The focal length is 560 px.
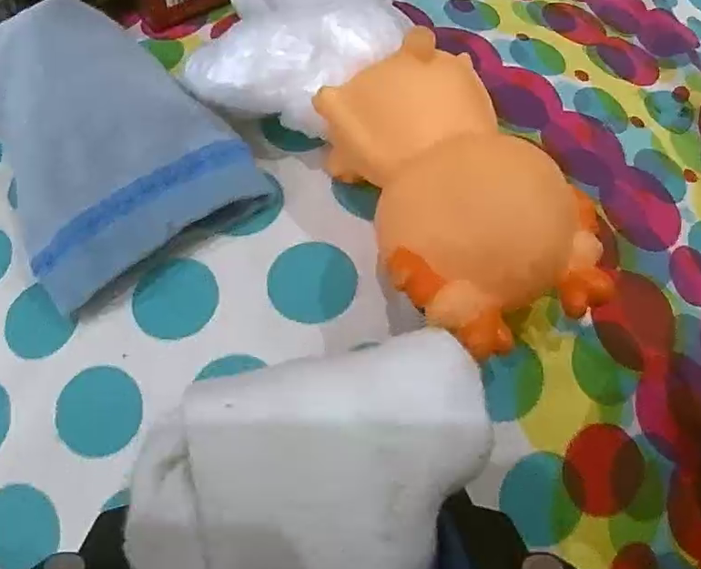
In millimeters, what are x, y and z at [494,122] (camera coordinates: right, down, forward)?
(38, -42, 139)

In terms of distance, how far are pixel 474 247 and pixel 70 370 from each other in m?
0.107

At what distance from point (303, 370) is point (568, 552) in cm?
8.9

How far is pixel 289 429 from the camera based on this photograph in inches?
3.32

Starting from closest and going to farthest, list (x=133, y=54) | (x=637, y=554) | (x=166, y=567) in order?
(x=166, y=567)
(x=637, y=554)
(x=133, y=54)

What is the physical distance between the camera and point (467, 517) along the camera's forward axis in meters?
0.091

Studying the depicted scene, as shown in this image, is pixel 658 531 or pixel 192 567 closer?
pixel 192 567

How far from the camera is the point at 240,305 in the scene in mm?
147

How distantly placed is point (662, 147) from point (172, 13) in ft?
0.646

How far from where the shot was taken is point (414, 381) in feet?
0.299

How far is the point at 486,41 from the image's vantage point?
0.206 m

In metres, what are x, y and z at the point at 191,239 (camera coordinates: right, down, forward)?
(-0.045, -0.013, 0.155)

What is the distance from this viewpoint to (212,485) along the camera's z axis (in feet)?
0.260

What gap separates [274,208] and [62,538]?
4.26 inches

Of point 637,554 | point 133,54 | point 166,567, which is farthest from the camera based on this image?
point 133,54

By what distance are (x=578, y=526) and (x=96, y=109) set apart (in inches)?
6.65

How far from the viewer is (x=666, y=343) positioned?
5.97 inches

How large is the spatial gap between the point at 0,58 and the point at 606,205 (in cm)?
19.5

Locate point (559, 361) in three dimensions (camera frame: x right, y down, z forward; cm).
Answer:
(5.8, 2.1, 14.6)

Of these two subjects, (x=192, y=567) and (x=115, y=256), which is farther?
(x=115, y=256)

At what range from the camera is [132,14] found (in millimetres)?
201

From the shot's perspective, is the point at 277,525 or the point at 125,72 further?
the point at 125,72

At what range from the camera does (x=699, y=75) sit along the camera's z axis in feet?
0.644
